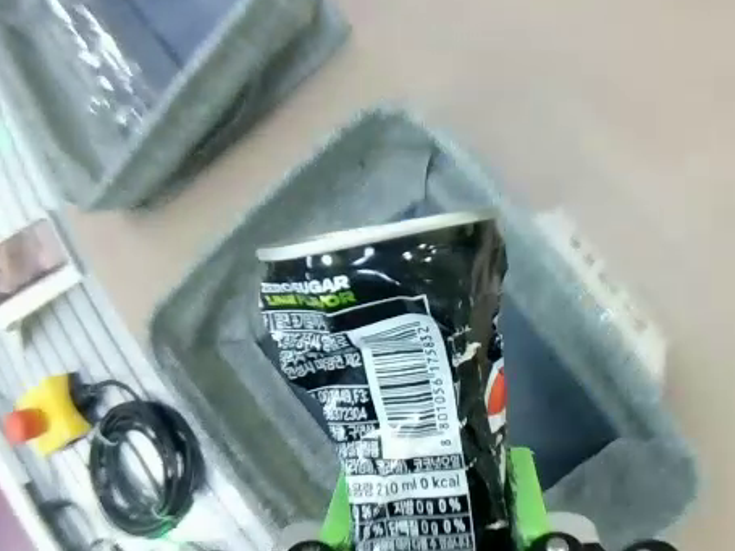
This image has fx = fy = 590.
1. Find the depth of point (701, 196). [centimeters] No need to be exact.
33 cm.
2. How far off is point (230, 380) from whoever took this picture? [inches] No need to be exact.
16 in.
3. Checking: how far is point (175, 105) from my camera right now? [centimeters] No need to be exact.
33 cm.
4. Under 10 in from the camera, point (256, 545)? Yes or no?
No.
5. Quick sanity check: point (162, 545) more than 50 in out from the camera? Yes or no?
No.
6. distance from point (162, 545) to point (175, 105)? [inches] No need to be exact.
18 in.
